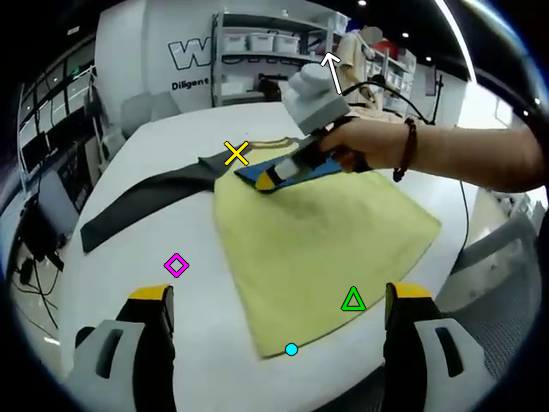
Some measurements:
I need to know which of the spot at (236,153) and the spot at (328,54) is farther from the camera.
spot at (328,54)
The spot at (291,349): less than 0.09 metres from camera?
no
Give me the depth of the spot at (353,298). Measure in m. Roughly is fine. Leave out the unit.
0.17
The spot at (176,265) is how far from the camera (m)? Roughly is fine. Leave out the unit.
0.19
